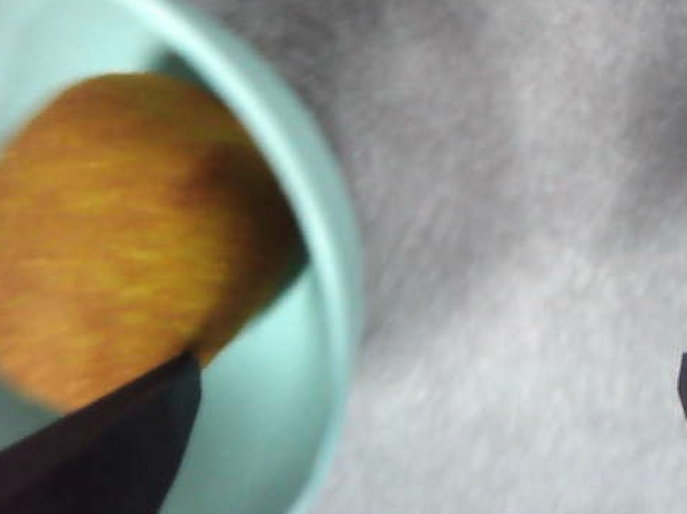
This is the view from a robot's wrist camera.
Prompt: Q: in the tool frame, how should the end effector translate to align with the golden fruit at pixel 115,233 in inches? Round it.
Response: Translate 2 in to the left and 1 in up.

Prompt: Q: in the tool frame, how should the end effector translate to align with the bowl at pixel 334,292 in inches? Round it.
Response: Translate 1 in to the left and 1 in up.

